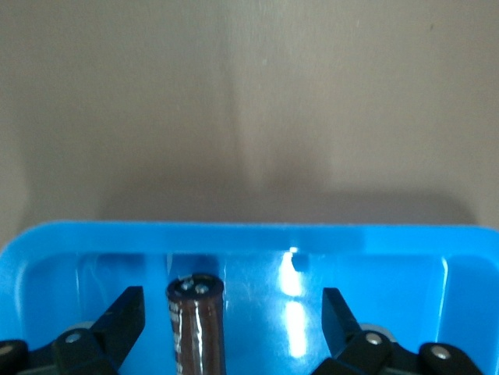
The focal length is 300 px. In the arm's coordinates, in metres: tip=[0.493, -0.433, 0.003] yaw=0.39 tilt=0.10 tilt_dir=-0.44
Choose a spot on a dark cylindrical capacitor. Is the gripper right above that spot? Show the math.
Dark cylindrical capacitor: pixel (195, 296)
Spot straight below the gripper: (232, 296)
Offset right in the image ≈ -0.018 m
Offset up in the image ≈ 0.014 m
Image right, in the arm's axes = (cos(yaw), sin(yaw)) = (cos(0.39), sin(0.39)) = (0.925, 0.380)
Image up, in the arm's axes = (-sin(yaw), cos(yaw)) = (-0.380, 0.925)
Move = offset right · image right + offset up · image up = -0.018 · (0.925, 0.380) + 0.014 · (-0.380, 0.925) = (-0.022, 0.006) m
Goal = tip + move = (0.493, -0.433) + (-0.022, 0.006) = (0.471, -0.427) m
Length of the move = √((-0.022)² + 0.006²) = 0.023 m
Lined up (within 0.02 m)? 0.023 ≥ 0.02, so no
